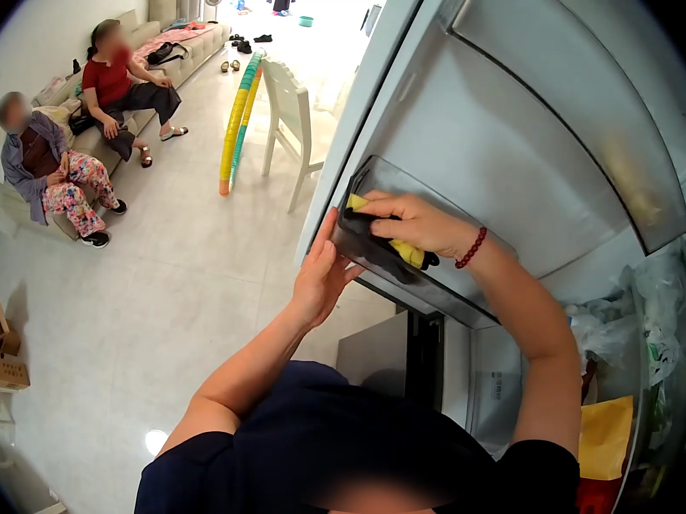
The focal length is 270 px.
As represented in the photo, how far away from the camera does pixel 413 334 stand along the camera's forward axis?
0.719 meters

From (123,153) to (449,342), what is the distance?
2152mm

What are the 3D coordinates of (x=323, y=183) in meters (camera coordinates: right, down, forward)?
(-0.027, -0.102, 0.358)

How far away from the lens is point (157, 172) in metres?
1.525

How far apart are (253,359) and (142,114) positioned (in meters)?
2.320

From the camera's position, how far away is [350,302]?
150.5 centimetres

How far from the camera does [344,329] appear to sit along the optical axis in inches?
60.37

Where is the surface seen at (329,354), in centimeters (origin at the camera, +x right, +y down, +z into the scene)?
(-7.0, 53.0, 136.7)

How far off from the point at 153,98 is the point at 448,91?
2.121 m

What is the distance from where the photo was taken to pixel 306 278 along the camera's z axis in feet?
1.110

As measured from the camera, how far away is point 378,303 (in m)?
1.506

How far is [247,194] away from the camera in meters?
1.867

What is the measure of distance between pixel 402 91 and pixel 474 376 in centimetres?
65.7

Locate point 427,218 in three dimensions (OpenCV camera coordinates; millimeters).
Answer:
(94, -42, 281)

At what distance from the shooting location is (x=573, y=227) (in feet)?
0.939

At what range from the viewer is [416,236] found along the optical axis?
0.288m

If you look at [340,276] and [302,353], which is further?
[302,353]

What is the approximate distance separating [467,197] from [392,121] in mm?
156

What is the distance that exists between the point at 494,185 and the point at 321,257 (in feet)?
0.862
